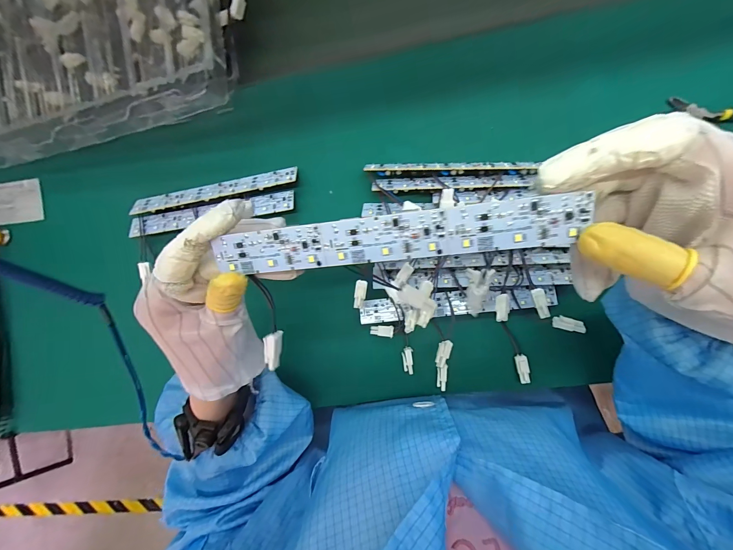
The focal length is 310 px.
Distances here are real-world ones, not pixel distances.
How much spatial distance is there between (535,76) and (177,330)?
55.0cm

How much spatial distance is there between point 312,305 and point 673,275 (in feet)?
0.846

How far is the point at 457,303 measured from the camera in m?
0.312

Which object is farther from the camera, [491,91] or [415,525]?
[491,91]

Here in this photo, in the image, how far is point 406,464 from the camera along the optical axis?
0.693 ft

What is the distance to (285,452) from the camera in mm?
320

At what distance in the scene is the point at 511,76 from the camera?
0.464m

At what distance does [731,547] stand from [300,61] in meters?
0.645

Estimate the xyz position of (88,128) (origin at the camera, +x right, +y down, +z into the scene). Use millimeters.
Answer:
(-273, -143, 302)

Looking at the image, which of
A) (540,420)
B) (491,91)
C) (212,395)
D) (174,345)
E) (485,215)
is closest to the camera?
(485,215)

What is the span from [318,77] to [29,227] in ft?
1.418

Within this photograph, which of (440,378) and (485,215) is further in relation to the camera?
(440,378)

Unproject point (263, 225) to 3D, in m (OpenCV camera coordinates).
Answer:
(-0.065, -0.031, 0.195)

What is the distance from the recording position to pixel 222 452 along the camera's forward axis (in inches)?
9.84

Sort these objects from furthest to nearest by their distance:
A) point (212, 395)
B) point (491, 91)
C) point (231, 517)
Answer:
point (491, 91) → point (231, 517) → point (212, 395)

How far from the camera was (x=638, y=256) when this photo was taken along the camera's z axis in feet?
0.431

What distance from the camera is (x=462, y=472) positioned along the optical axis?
7.85 inches

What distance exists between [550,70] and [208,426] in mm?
595

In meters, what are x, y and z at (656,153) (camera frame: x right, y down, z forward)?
(0.114, -0.048, 0.122)

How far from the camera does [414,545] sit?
155mm

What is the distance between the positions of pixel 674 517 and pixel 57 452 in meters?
1.851

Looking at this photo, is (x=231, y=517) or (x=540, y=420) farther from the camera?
(x=231, y=517)

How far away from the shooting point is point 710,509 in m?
0.205
